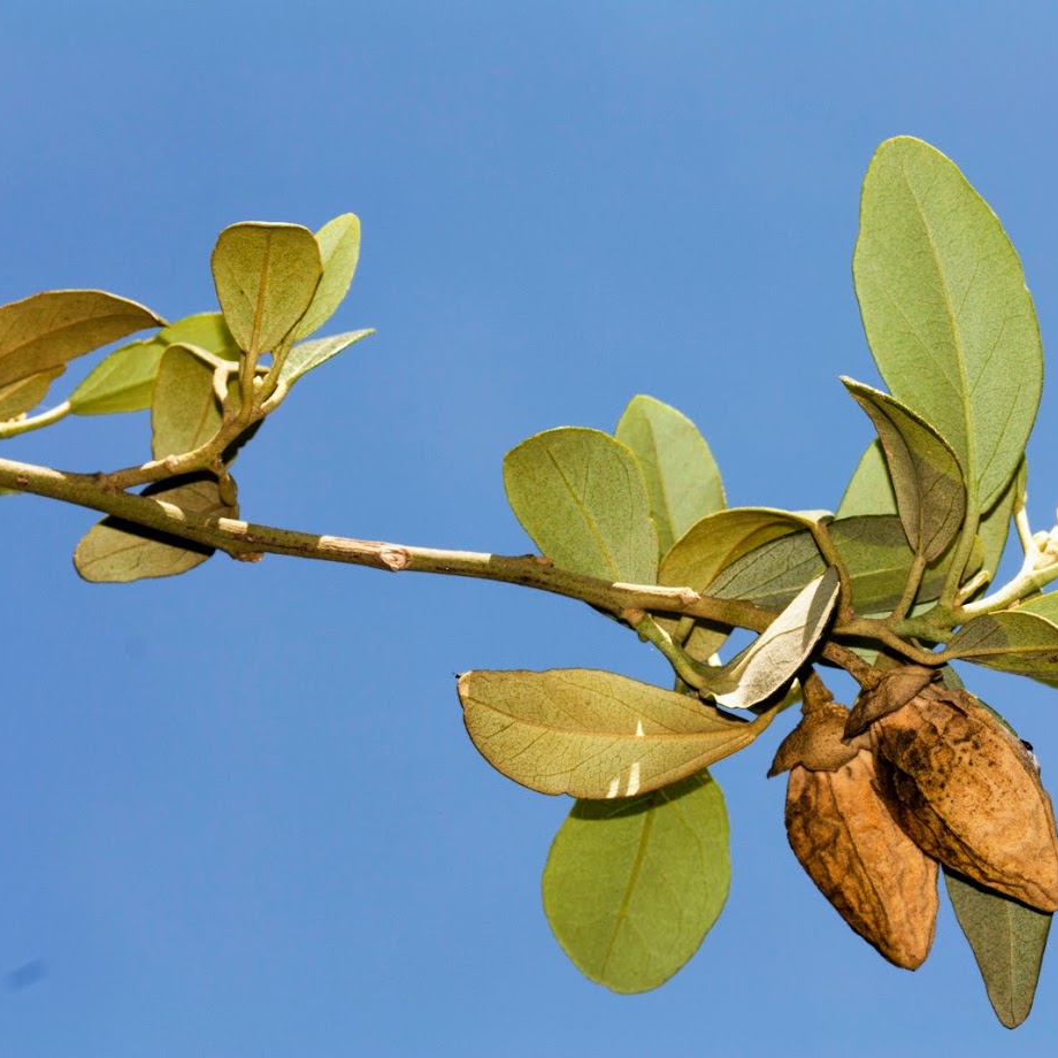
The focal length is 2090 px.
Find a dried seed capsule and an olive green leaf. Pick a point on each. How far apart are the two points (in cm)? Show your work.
Dried seed capsule: at (856, 840), depth ~ 23.9 cm
Olive green leaf: at (948, 312), depth ~ 24.0 cm
Offset in the image plane ~ 6.1 cm
Depth offset = 24.0 - 23.9 = 0.1 cm
Total distance = sqrt(offset in the image plane**2 + depth offset**2) = sqrt(6.1**2 + 0.1**2) = 6.1 cm
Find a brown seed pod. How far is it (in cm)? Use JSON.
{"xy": [972, 797], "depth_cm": 23.0}
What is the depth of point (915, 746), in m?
0.234
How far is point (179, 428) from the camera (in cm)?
26.9
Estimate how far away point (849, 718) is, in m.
0.243
